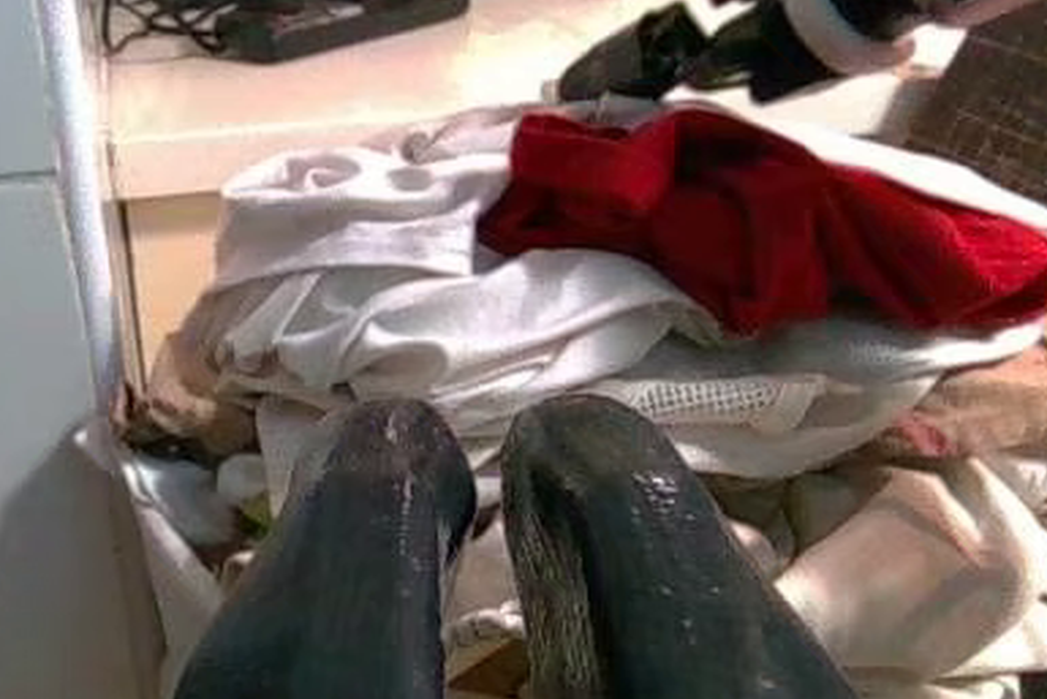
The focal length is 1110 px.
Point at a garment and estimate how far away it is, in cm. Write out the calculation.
Position in the image: (770, 232)
Edge pixels: (511, 148), (1027, 320)
Size in the image = √((1027 − 511)² + (320 − 148)²) = 544 px
True size ≈ 17.6 cm
Distance = focal length × true size ÷ size in the image = 1110 × 17.6 ÷ 544 = 35.9 cm
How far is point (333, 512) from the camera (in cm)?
7.7
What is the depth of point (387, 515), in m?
0.076
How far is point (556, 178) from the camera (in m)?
0.363
